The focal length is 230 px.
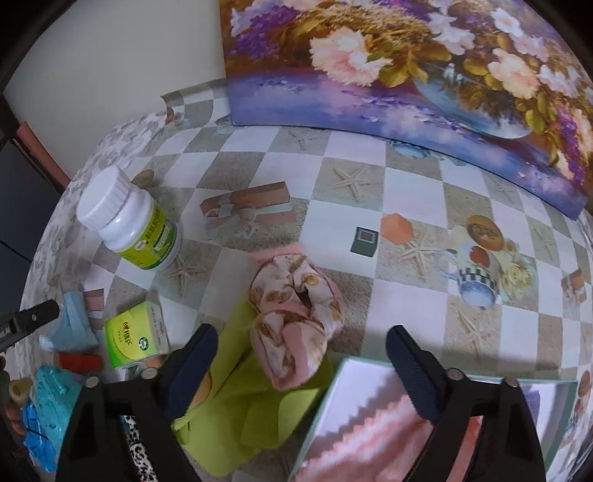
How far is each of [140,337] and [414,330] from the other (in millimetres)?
217

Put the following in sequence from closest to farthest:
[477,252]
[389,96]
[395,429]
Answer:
1. [395,429]
2. [477,252]
3. [389,96]

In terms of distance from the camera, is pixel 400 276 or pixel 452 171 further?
pixel 452 171

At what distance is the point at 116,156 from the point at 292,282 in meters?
0.451

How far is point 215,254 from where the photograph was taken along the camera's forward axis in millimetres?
197

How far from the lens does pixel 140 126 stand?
37.6 cm

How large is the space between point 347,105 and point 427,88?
0.322 ft

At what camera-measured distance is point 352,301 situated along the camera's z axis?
164 millimetres

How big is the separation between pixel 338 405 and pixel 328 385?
2.7cm

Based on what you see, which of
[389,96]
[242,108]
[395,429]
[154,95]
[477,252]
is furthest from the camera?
[154,95]

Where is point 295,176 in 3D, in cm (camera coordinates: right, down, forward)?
(-0.1, -6.6, 22.7)

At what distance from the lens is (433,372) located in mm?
61

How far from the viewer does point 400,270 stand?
16.9 centimetres

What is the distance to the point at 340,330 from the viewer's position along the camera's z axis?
6.05 inches

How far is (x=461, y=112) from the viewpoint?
7.07 inches

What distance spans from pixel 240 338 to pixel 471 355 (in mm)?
184

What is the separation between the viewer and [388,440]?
0.102 m

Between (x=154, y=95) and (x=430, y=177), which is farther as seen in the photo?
(x=154, y=95)

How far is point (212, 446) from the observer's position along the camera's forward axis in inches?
4.38

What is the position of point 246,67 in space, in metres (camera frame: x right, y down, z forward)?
(-0.062, -0.218, 0.220)

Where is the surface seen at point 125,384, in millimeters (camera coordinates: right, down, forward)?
(-62, 49, 52)

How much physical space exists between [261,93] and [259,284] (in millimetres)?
236

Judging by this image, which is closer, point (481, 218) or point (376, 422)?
point (376, 422)
